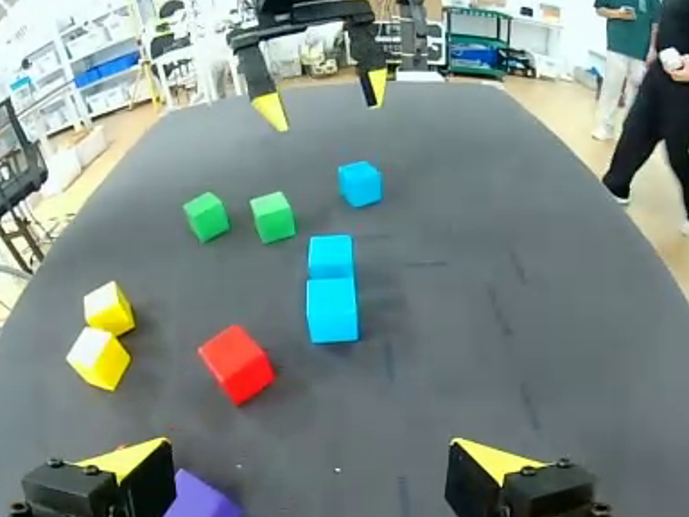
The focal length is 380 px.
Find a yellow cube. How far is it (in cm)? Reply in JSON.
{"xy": [99, 356], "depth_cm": 22.0}
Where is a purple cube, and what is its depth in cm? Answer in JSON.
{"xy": [201, 514], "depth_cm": 15.1}
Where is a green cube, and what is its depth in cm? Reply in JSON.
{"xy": [270, 209], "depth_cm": 30.8}
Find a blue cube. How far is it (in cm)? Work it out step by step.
Position in the image: (334, 320)
Opposite edges: (332, 279), (332, 341)
Span in the image = 341 - 279 = 62 px
Physical span ~ 4.0 cm
Depth = focal length * physical span / span in the image = 380 * 4.0 / 62 = 24.5 cm
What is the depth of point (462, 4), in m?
2.759
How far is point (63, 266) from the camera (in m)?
0.350
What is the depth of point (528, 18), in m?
2.734
